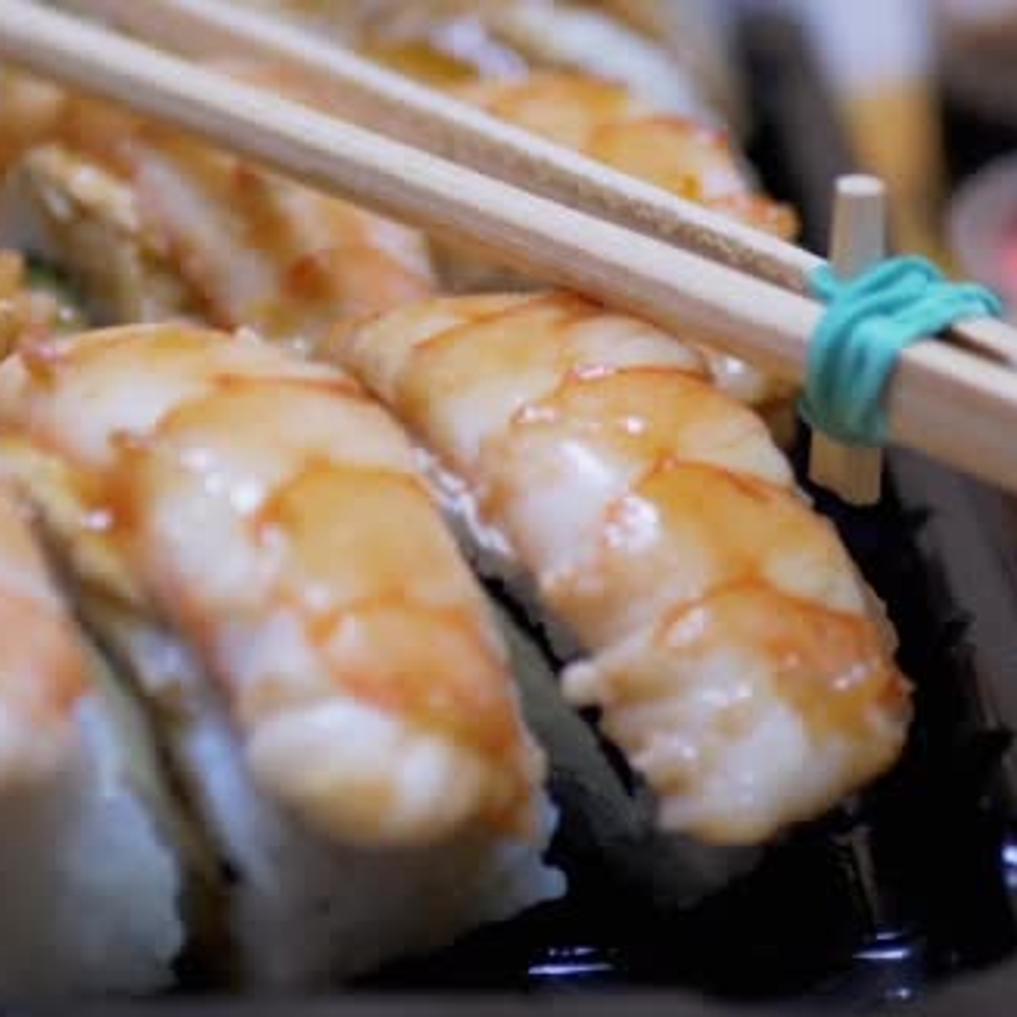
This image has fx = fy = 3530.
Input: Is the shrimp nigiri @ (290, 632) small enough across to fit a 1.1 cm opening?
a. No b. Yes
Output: a
